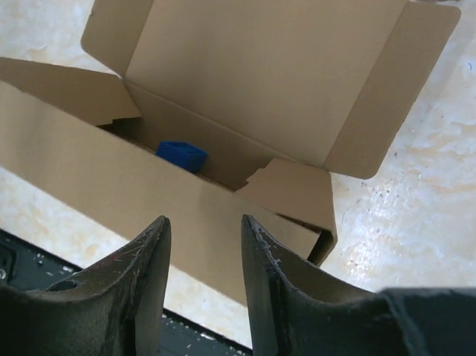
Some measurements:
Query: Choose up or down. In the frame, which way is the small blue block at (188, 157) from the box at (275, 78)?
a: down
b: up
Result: a
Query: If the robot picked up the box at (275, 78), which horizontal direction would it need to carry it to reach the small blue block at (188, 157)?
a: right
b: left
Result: b
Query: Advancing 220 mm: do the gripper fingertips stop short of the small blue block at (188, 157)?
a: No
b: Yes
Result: a
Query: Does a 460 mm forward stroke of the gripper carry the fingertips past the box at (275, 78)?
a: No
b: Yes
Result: b
